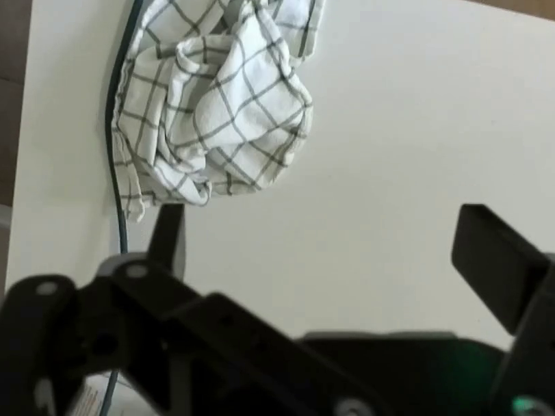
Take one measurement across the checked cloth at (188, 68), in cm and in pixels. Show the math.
Physical size ≈ 18.2 cm
Opposite edges: (123, 61), (302, 82)
Size in pixels = sqrt((302 - 123)^2 + (82 - 61)^2) = 180 px
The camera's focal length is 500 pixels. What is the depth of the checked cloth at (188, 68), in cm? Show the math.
Distance from the camera = focal length * physical size / size in pixels = 500 * 18.2 / 180 = 50.6 cm
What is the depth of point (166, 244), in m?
0.13
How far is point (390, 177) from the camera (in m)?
0.53
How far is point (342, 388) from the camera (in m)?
0.07
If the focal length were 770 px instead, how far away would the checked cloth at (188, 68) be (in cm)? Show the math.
Distance from the camera = focal length * physical size / size in pixels = 770 * 18.2 / 180 = 77.9 cm
